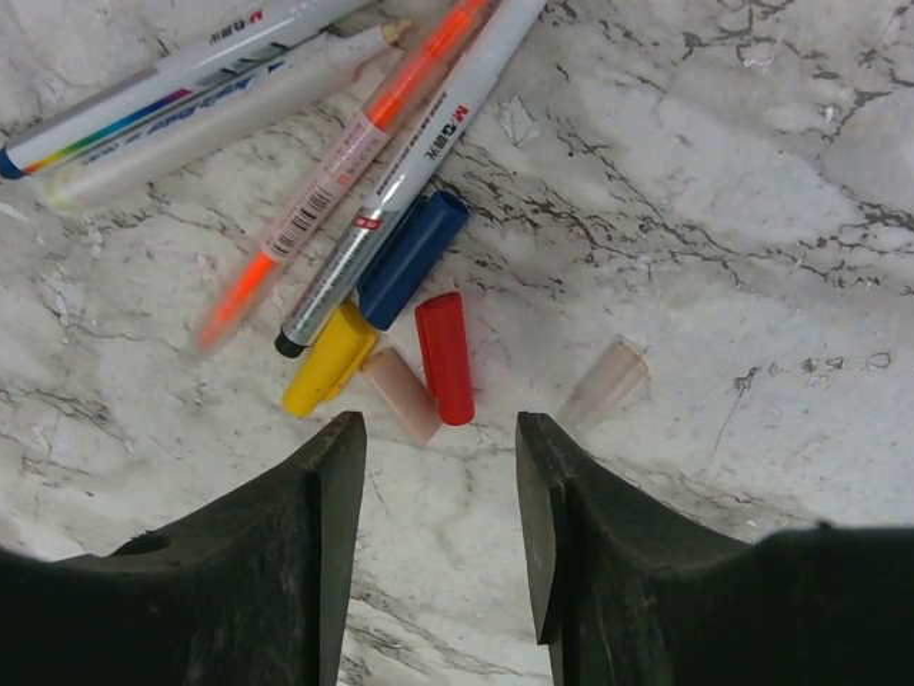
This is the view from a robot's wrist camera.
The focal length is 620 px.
The gripper's maximum opening is 1in. Is the yellow cap @ column 342, row 349 too wide to go between the fingers? (yes/no)
Answer: no
Is the blue cap @ column 396, row 272 thinner than 1in across? (yes/no)
Answer: yes
Direction in the image for moving the orange pen @ column 422, row 70 to the yellow cap @ column 342, row 349? Answer up or down.
Answer: down
in the picture, is the orange pen @ column 422, row 70 down or up relative to the blue cap @ column 396, row 272?
Answer: up
For reaching the pale pink cap @ column 387, row 372, does the orange pen @ column 422, row 70 go up or down in the picture?
Answer: down
